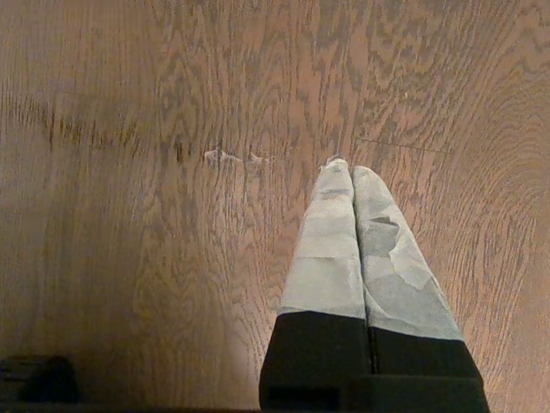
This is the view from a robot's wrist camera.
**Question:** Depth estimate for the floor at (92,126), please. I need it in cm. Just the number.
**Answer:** 56.2

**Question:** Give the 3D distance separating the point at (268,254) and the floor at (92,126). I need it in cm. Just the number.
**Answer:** 28.8

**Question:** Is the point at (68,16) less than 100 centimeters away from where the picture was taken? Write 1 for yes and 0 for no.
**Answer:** 1

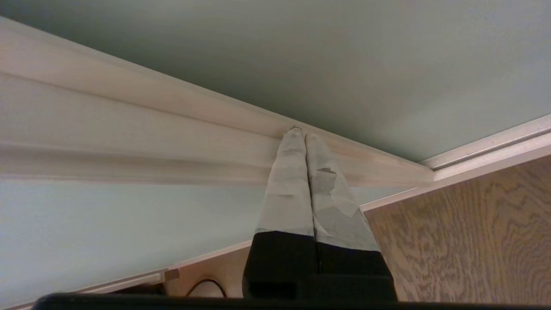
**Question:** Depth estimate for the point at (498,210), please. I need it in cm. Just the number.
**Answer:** 52.0

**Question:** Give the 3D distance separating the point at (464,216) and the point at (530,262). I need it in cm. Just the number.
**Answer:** 11.9

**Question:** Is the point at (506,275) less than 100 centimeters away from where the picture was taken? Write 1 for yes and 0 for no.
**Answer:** 1

